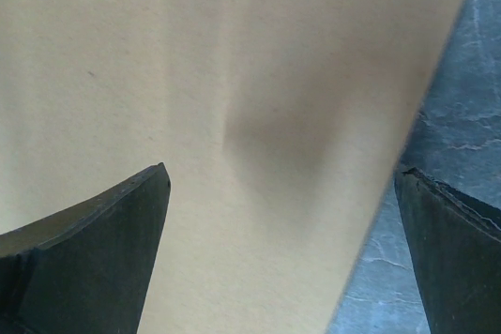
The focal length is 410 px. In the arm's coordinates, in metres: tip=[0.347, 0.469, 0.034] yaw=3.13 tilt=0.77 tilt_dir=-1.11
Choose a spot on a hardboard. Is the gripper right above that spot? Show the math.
Hardboard: pixel (206, 37)
Spot straight below the gripper: (303, 157)
Gap right in the picture ≈ -0.045 m
Gap up in the picture ≈ 0.049 m
Picture right, in the arm's axes = (cos(yaw), sin(yaw)) = (cos(3.13), sin(3.13)) = (-1.000, 0.012)
Picture up, in the arm's axes = (-sin(yaw), cos(yaw)) = (-0.012, -1.000)
Move = gap right × picture right + gap up × picture up = -0.045 × (-1.000, 0.012) + 0.049 × (-0.012, -1.000) = (0.044, -0.050) m
New position = tip + move = (0.347, 0.469) + (0.044, -0.050) = (0.391, 0.419) m
Length of the move = √(0.044² + (-0.050)²) = 0.067 m
Lined up (within 0.02 m)? 0.067 ≥ 0.02, so no
